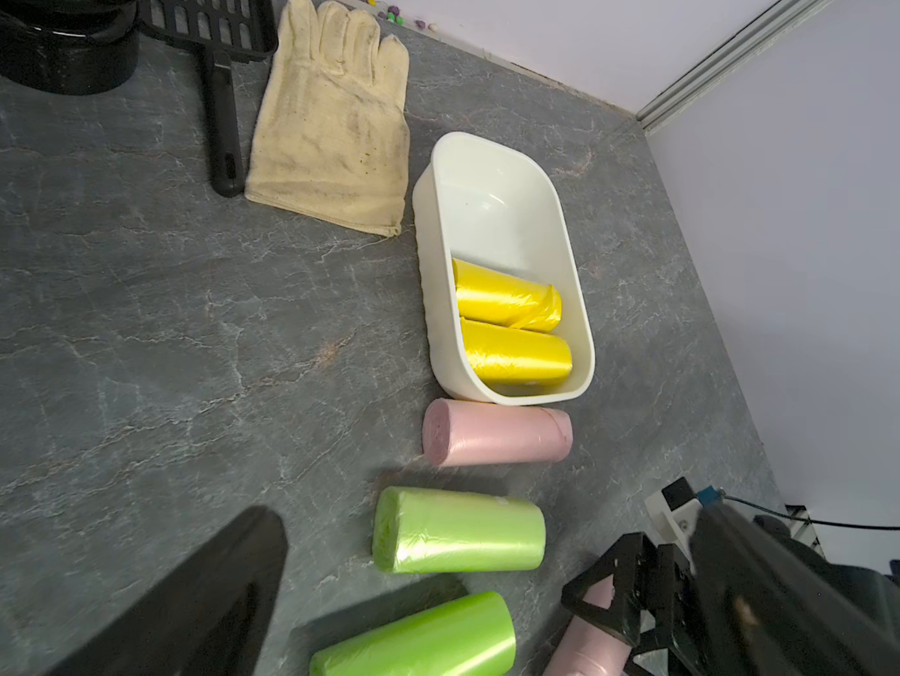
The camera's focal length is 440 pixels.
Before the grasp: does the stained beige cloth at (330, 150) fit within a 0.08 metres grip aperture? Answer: No
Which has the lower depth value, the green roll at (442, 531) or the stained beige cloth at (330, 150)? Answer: The green roll
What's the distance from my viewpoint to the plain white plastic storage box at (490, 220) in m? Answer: Around 0.498 metres
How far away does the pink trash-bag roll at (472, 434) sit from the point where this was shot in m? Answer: Around 0.339 metres
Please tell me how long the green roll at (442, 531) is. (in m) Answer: Around 0.132 metres
